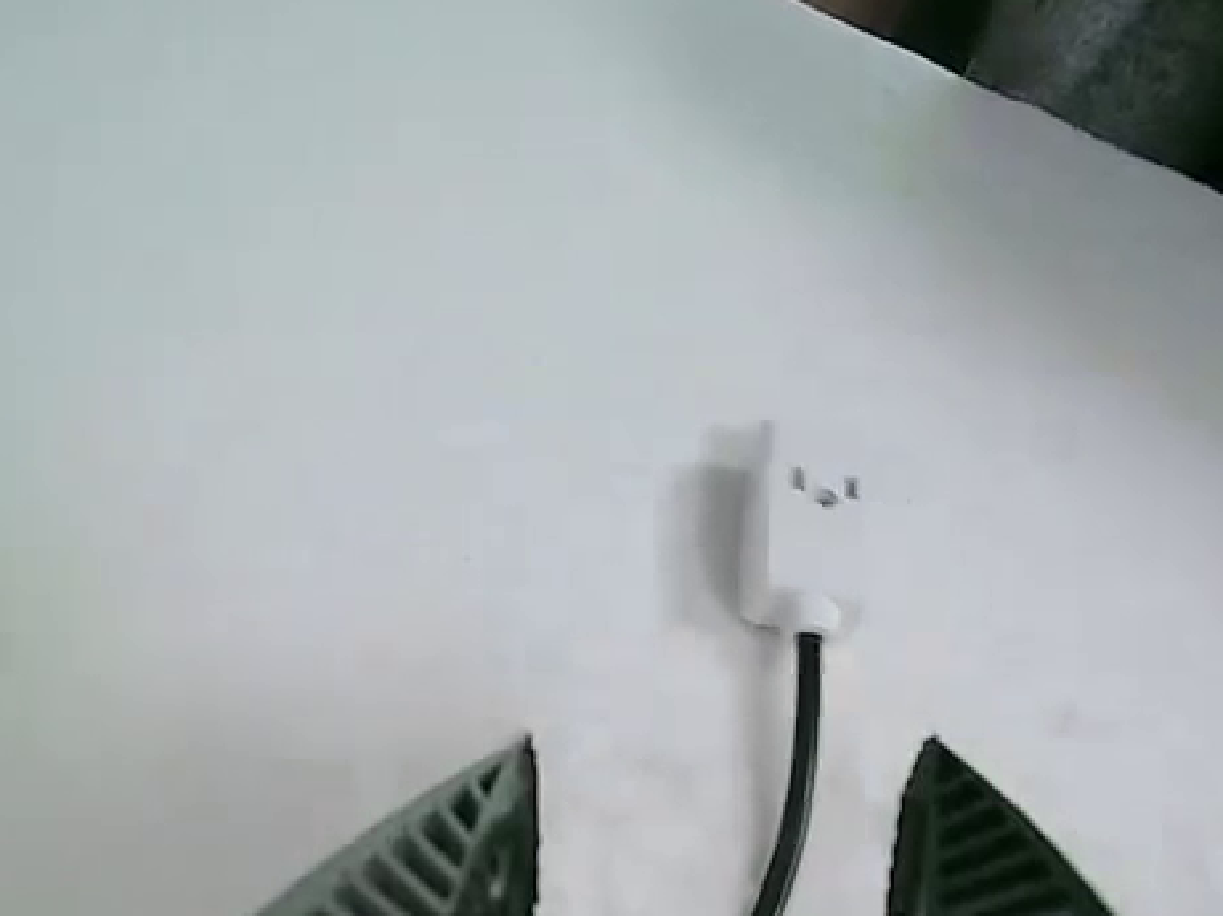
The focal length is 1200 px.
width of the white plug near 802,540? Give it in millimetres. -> 24
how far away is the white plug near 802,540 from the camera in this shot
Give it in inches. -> 9.5
